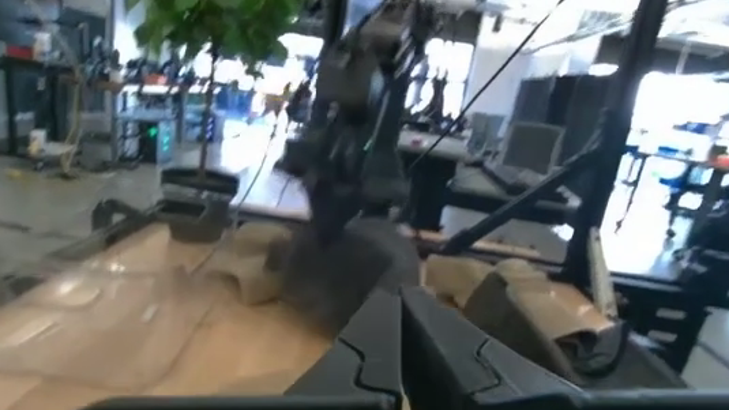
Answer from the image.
Along the viewing direction, how far away is the surface at (3, 181)? Answer in a sentence.
=> The estimated depth of the surface at (3, 181) from the camera is 3.39 m.
Please tell me the depth of the surface at (547, 259) as seen from the camera. Answer in a sentence.
=> The picture puts the surface at (547, 259) at a depth of 0.83 m.
Along the camera's depth axis, how much farther is the surface at (551, 51) than the surface at (109, 200)? Answer in a sentence.
=> Along the optical axis, the surface at (551, 51) is offset behind the surface at (109, 200) by 3.65 m.
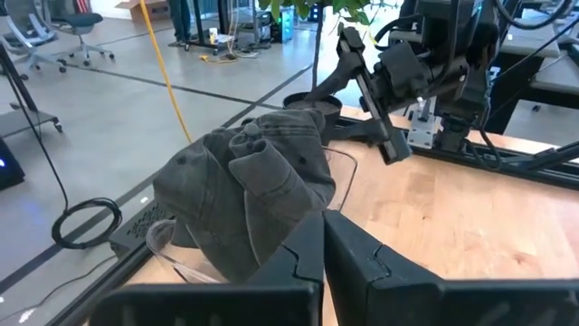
Along the viewing direction, how far away is the surface at (90, 227)? Answer in a sentence.
=> The estimated depth of the surface at (90, 227) from the camera is 1.48 m.
Please tell me the depth of the surface at (522, 56) as seen from the camera. Answer in a sentence.
=> The picture puts the surface at (522, 56) at a depth of 0.80 m.
Along the camera's depth axis, how much farther is the surface at (64, 58) than the surface at (254, 152)? Answer in a sentence.
=> Along the optical axis, the surface at (64, 58) is offset behind the surface at (254, 152) by 3.55 m.
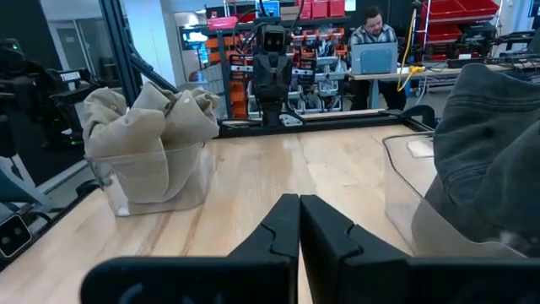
Along the viewing direction, how far away is the surface at (148, 208)? Answer in a sentence.
=> The estimated depth of the surface at (148, 208) from the camera is 0.34 m.
Please tell me the depth of the surface at (384, 270) as seen from the camera. Answer in a sentence.
=> The picture puts the surface at (384, 270) at a depth of 0.04 m.
Along the camera's depth axis, how much farther is the surface at (79, 204) than the surface at (40, 260)? Answer in a sentence.
=> Along the optical axis, the surface at (79, 204) is offset behind the surface at (40, 260) by 0.08 m.
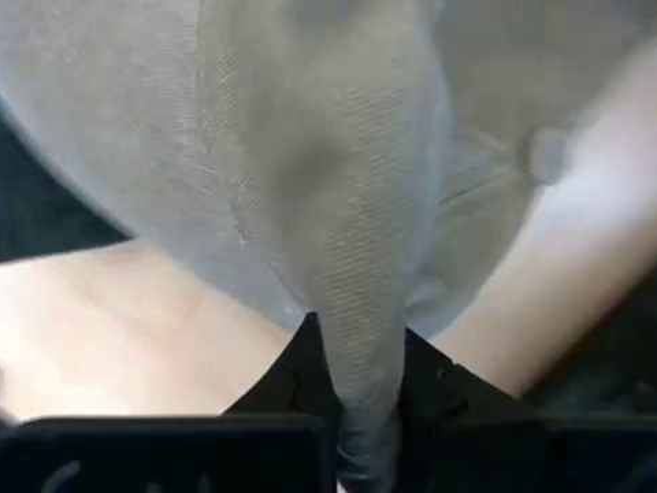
Along the viewing direction, how far away is the surface at (564, 208)? Answer in a sentence.
=> The estimated depth of the surface at (564, 208) from the camera is 0.17 m.
Please tell me the depth of the surface at (531, 148) as seen from the camera. Answer in a sentence.
=> The picture puts the surface at (531, 148) at a depth of 0.17 m.
